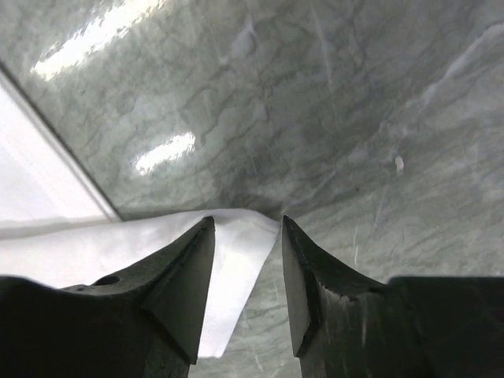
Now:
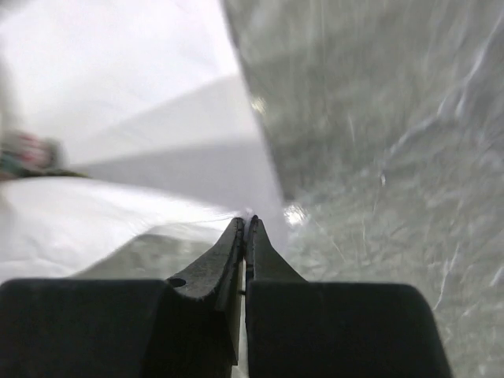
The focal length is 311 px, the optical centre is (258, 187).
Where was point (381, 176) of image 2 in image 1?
[395, 158]
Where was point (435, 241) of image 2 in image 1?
[485, 250]
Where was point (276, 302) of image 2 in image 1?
on the gripper
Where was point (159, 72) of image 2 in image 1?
out of view
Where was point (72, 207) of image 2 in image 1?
out of view
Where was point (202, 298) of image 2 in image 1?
on the gripper
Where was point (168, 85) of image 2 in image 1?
out of view
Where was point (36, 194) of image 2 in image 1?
out of view
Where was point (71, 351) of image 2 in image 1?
on the gripper
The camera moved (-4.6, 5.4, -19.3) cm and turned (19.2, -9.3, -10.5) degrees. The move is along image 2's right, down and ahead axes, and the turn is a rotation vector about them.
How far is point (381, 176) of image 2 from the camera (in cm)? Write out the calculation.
Same point in image 1: (395, 158)
Lens distortion: small
With the camera's turn undone = (395, 158) rotated by (-19.2, 9.3, 10.5) degrees = (461, 300)
Parallax in y = 300 − 176 = 124 px
Pixels from centre = 300 − 187 = 113 px
Depth = (focal length × move down − pixels from centre × move ahead) ÷ parallax = (311 × 5.4 − 113 × (-19.3)) ÷ 124 = (1679.4 − (-2180.9)) ÷ 124 = 3860.3 ÷ 124 = 31.1 cm
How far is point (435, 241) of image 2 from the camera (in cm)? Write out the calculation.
Same point in image 1: (485, 250)
Lens distortion: small
With the camera's turn undone = (485, 250) rotated by (-19.2, 9.3, 10.5) degrees = (596, 459)
Parallax in y = 459 − 241 = 218 px
Pixels from centre = 459 − 187 = 272 px
Depth = (focal length × move down − pixels from centre × move ahead) ÷ parallax = (311 × 5.4 − 272 × (-19.3)) ÷ 218 = (1679.4 − (-5249.6)) ÷ 218 = 6929 ÷ 218 = 31.8 cm
